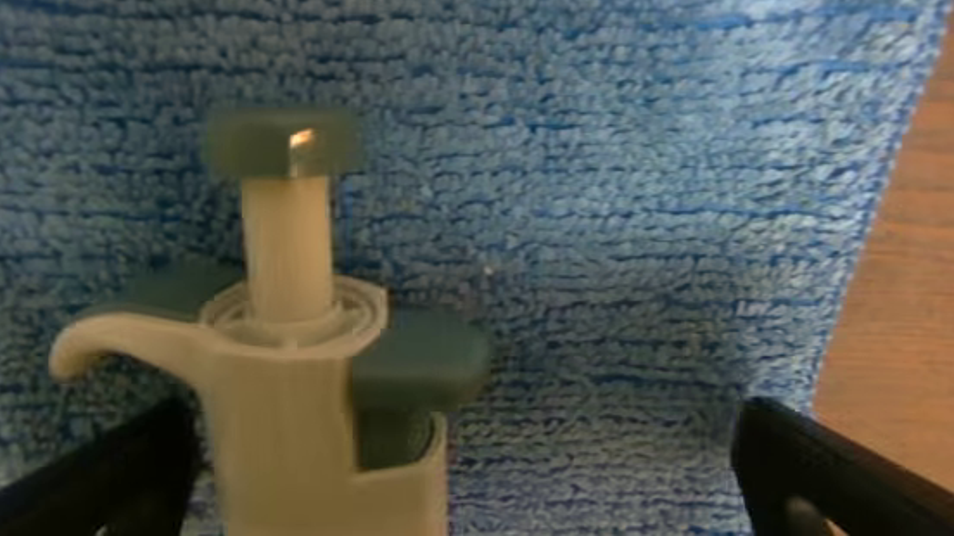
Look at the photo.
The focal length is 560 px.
**Is the blue cloth at column 636, row 139 on the left or right of the gripper as seen in the photo?**
Looks like right.

**Advance the TCP 3 cm along its approach direction: would it remain short of the blue cloth at column 636, row 139? (yes/no)**
no

